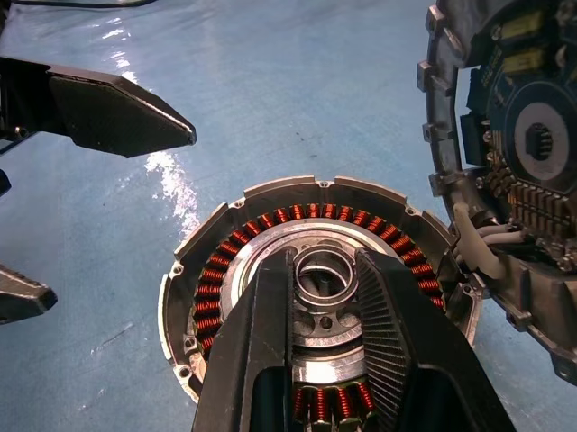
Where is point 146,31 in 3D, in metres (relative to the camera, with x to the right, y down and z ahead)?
(-0.152, -0.203, 0.383)

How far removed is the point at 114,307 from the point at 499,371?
0.474 feet

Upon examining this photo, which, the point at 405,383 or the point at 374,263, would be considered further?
the point at 374,263

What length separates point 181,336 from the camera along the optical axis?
107mm

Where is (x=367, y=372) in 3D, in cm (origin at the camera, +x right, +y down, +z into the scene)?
(1.9, 3.7, 8.6)

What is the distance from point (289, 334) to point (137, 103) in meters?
0.091

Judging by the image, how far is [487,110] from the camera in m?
0.088

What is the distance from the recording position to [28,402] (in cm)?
12.2

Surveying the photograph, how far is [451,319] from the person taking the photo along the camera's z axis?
0.109 metres

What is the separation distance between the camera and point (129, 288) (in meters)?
0.151

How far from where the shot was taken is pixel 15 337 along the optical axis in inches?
5.52

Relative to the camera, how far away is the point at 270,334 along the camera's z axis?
0.217 feet

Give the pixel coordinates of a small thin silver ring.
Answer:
(323,273)

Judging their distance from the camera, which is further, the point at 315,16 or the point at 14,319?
the point at 315,16

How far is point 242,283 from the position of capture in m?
0.112

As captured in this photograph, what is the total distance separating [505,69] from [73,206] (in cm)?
20.1

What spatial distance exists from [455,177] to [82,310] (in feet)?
0.487
